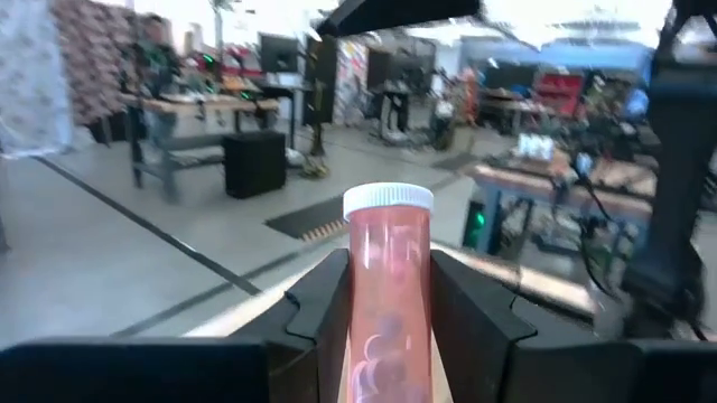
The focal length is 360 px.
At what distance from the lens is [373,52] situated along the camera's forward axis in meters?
5.68

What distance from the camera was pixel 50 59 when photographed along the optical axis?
3.78 m

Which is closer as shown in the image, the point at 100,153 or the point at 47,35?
the point at 47,35

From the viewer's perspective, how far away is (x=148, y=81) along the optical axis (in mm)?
2953

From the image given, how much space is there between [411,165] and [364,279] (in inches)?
195.52

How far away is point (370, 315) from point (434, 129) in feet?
19.43

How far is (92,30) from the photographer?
156.72 inches

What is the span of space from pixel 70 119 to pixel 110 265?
285.0cm

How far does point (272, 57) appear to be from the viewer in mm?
4020

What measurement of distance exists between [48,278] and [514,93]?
215.31 inches

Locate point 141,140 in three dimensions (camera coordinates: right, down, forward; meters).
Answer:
(-2.091, -0.610, 3.435)

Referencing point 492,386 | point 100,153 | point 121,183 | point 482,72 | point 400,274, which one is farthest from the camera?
point 482,72

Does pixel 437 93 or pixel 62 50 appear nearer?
pixel 62 50

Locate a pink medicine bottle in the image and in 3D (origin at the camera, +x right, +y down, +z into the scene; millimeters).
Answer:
(385, 293), at (7, 24, 98)

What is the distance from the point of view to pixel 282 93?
13.181 ft

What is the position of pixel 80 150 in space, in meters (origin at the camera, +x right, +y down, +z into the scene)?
(-3.360, -0.645, 4.294)

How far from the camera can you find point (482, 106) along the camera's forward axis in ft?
17.91

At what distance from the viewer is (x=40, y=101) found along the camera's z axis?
3790 millimetres
